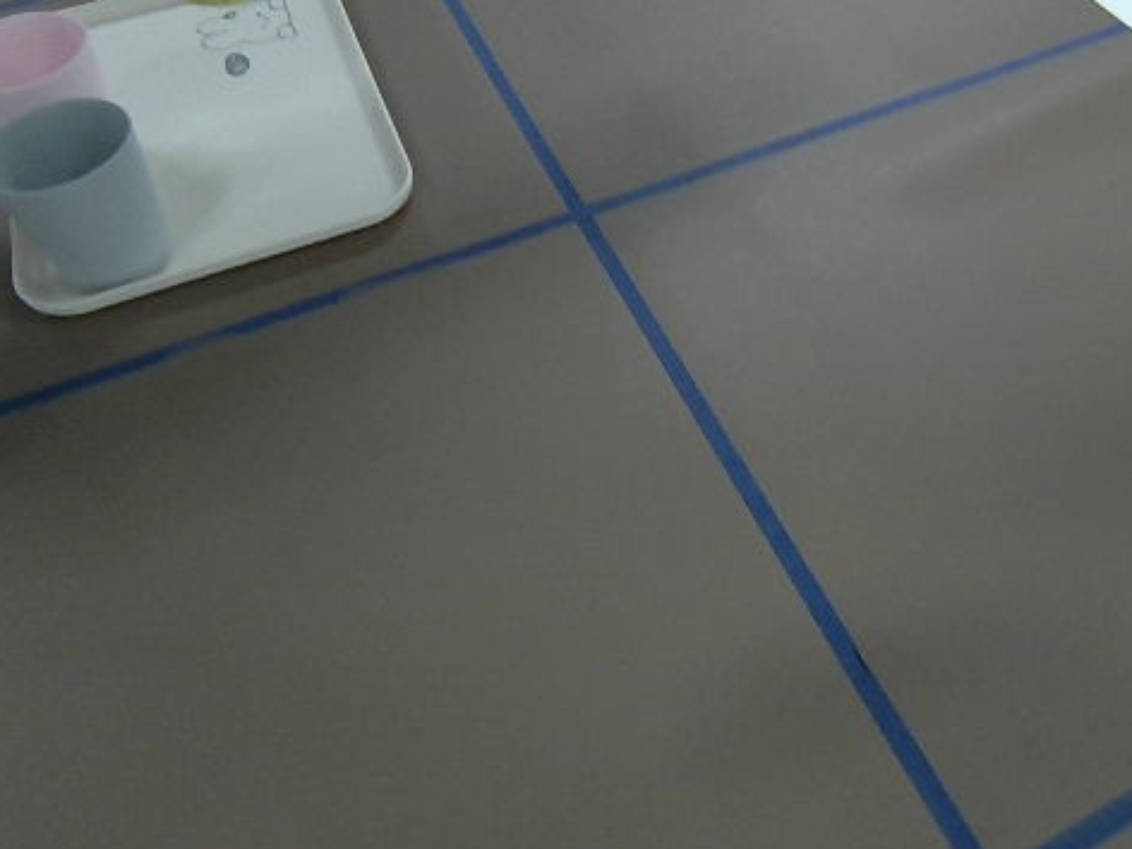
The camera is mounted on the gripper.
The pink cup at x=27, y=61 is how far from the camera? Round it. 65 centimeters
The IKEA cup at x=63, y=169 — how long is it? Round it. 10 centimeters
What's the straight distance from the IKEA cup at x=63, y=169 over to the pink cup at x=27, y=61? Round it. 10 centimeters
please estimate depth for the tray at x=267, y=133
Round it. 70 centimeters
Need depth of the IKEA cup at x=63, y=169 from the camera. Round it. 60 centimeters
